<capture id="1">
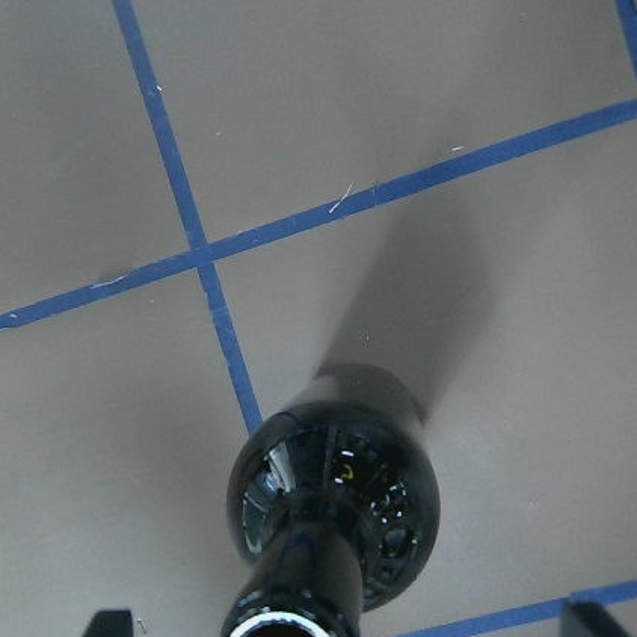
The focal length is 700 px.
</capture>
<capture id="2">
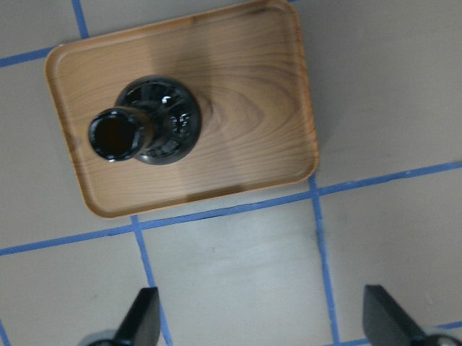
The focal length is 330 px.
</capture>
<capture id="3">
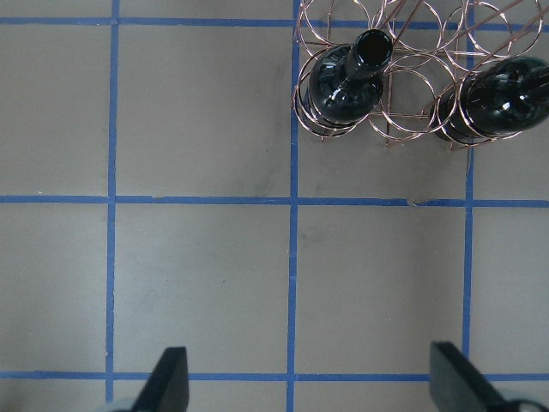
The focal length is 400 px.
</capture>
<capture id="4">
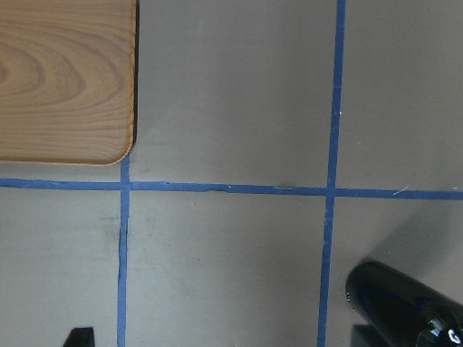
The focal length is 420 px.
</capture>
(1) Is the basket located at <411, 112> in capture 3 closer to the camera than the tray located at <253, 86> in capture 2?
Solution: No
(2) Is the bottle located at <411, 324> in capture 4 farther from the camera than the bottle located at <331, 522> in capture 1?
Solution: Yes
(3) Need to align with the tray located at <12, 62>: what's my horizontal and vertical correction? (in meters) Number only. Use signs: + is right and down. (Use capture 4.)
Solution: (-0.215, -0.164)
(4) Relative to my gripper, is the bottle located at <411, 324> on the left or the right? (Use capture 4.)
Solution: right
